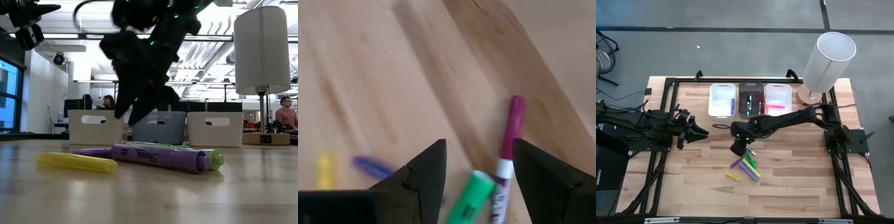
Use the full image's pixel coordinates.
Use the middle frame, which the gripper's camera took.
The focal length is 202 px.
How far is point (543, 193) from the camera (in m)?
0.073
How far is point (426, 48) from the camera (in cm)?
17.4
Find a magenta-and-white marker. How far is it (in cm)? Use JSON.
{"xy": [507, 143], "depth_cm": 15.3}
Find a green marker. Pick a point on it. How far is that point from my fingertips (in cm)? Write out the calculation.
Where the fingertips would meet: at (481, 146), depth ≈ 10.9 cm
Green marker: at (471, 193), depth ≈ 15.1 cm
Ahead = object depth - fingertip depth = 15.1 - 10.9 = 4.2 cm
Right of the fingertips ≈ -0.4 cm
Down from the fingertips ≈ 4.2 cm
Straight-line distance = √(ahead² + right² + down²) = √(4.2² + (-0.4)² + 4.2²) = 6.0 cm
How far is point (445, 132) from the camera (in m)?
0.167
